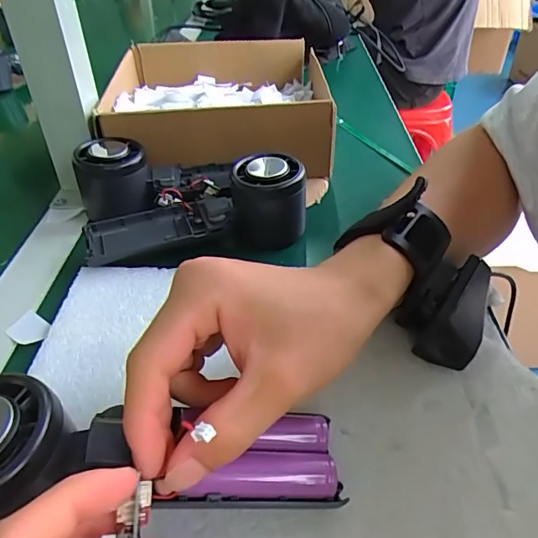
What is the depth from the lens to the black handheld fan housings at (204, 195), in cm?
37.4
